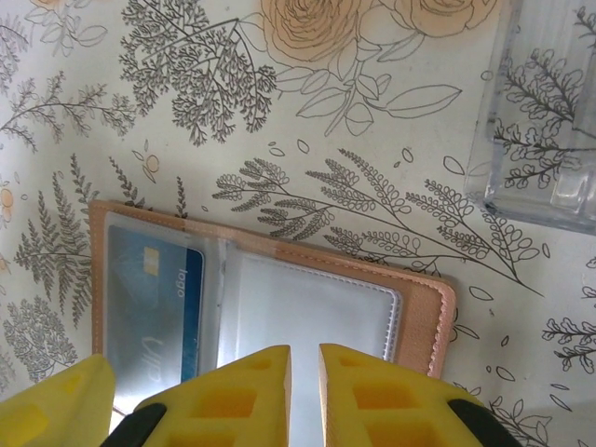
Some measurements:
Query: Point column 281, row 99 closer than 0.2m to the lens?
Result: Yes
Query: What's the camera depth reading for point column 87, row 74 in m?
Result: About 0.168m from the camera.
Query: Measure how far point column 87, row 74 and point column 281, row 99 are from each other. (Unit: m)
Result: They're about 0.107m apart.
